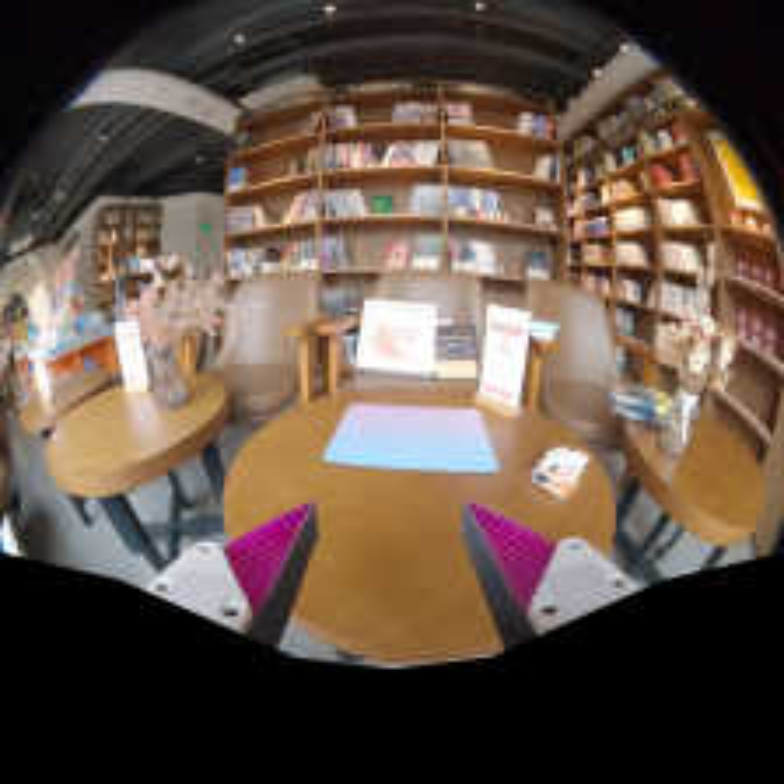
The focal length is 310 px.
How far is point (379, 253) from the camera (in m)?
2.174
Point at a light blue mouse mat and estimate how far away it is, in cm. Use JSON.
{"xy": [414, 439], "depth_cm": 50.8}
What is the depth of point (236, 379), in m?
1.052
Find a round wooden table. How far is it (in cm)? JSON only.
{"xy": [351, 526], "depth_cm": 32.5}
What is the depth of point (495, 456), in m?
0.461
